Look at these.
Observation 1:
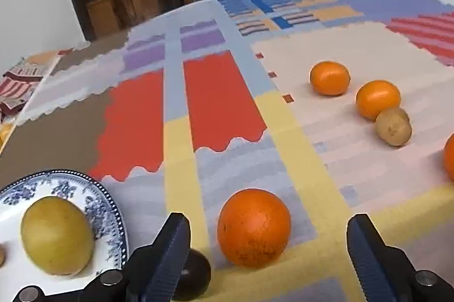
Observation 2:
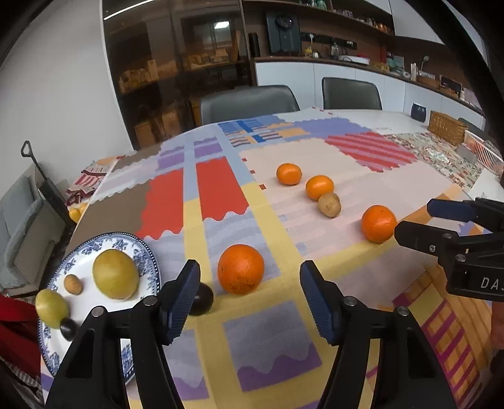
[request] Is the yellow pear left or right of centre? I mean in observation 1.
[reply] left
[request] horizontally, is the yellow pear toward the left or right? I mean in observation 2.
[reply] left
